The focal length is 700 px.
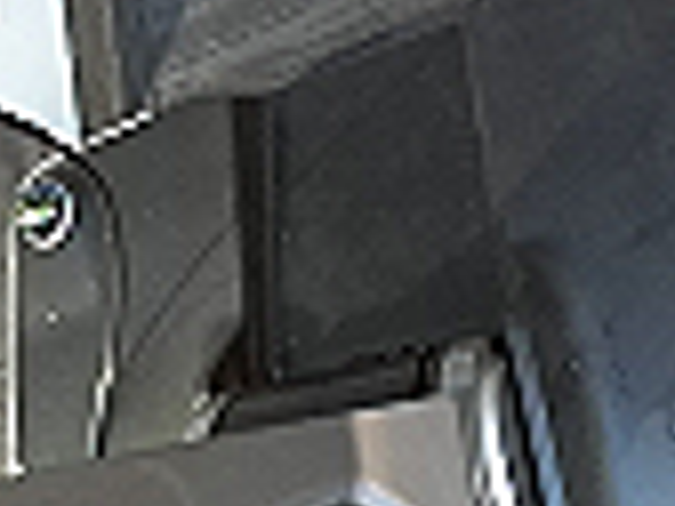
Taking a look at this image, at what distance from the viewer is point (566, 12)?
43.8 centimetres

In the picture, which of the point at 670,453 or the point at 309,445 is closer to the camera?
the point at 309,445

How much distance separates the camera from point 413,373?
1.137ft

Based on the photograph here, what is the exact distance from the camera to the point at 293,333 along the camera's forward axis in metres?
0.50

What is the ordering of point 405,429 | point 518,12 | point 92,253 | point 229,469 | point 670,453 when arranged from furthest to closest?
point 92,253, point 518,12, point 670,453, point 405,429, point 229,469

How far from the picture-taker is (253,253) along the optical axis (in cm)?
52.1

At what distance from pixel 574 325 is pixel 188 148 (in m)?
0.33

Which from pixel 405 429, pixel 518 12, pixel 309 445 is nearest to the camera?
pixel 309 445

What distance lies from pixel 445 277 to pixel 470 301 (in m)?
0.03

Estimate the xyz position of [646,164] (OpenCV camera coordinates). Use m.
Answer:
(0.178, -0.051, 0.391)

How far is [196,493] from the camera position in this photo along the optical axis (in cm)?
17.3

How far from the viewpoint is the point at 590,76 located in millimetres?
420

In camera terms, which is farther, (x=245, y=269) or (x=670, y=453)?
(x=245, y=269)

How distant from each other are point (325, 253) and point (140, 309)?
0.15 metres

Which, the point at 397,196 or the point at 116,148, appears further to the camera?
the point at 116,148

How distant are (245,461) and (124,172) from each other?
1.423 ft

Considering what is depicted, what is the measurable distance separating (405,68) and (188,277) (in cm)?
22.3

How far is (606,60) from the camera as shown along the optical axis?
418mm

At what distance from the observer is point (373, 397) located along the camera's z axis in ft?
1.13

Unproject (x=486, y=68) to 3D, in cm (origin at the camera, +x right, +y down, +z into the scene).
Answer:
(9.7, -12.0, 45.7)

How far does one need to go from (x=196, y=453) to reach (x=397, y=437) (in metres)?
0.11

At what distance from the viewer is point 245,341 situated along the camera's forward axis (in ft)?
1.61

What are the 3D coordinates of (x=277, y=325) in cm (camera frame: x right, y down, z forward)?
(-4.2, 5.2, 50.8)
